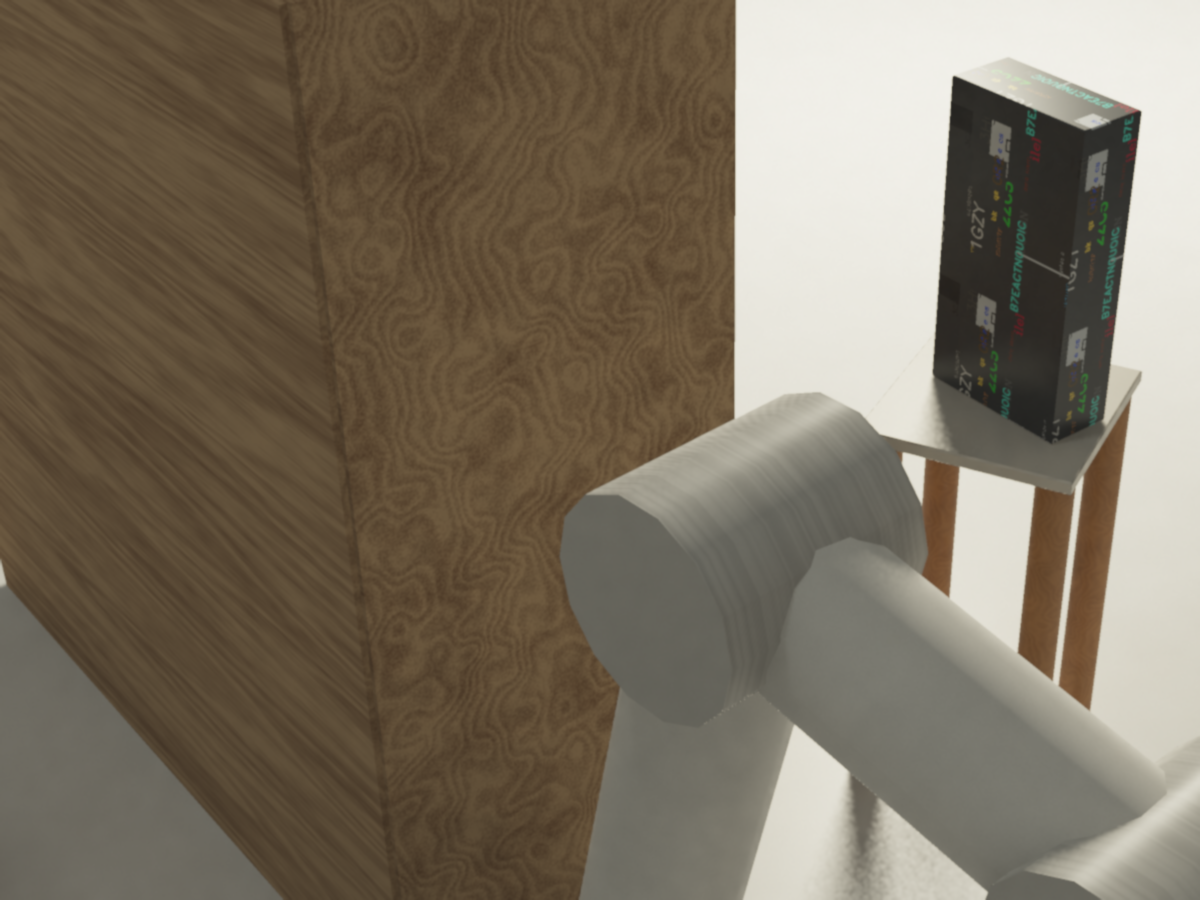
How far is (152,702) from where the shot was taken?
1172mm

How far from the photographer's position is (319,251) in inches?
30.19

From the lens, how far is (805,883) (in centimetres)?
109.9

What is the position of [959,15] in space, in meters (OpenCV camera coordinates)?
(0.402, -0.486, 2.203)

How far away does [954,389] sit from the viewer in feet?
3.519

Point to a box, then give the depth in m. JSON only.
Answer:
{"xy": [1033, 244], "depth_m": 0.982}

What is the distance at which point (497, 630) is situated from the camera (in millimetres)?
919

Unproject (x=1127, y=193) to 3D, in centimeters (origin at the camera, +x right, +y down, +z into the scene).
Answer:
(25.9, -12.6, 96.7)

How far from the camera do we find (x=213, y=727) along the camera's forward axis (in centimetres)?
109.2

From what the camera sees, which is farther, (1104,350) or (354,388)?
(1104,350)

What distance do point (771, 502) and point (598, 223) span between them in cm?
23.9

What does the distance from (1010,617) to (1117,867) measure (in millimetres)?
722

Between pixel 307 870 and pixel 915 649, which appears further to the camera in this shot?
pixel 307 870

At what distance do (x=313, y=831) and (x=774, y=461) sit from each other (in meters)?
0.455

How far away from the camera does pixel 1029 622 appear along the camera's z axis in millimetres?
1053

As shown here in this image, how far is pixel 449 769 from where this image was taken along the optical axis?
3.080 ft

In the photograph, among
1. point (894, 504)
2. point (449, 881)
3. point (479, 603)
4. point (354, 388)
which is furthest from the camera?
point (449, 881)

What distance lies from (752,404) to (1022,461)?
20.70 inches
